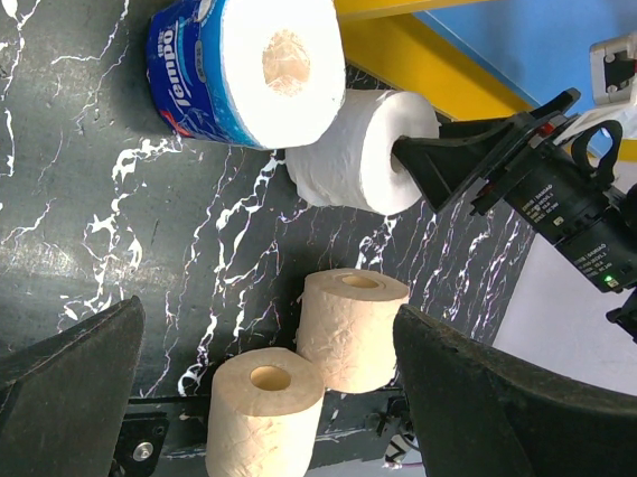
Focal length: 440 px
Operator: Is the gripper going to be short of the round tan paper roll near x=268, y=392 even after moving 15cm in the direction it points?
Robot: no
Operator: Looking down the gripper's axis, how far ahead of the tips is the printed white roll near x=349, y=168? [centimetres]
Robot: 21.5cm along the approach axis.
Operator: Give me the side offset to the printed white roll near x=349, y=168, measured from the fingertips. [centimetres]
Robot: It's 6.7cm right.
